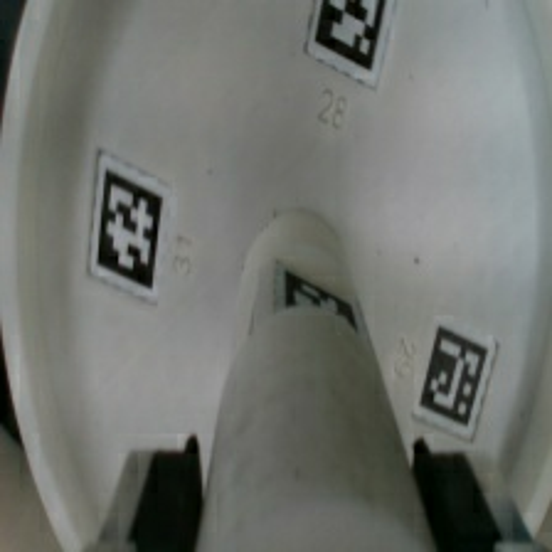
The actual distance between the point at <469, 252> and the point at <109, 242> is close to 5.1 inches.
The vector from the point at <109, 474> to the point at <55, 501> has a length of 0.8 inches.
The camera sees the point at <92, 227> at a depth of 5.5 inches.
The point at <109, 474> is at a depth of 6.1 inches.
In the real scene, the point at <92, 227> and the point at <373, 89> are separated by 4.0 inches, point to point.
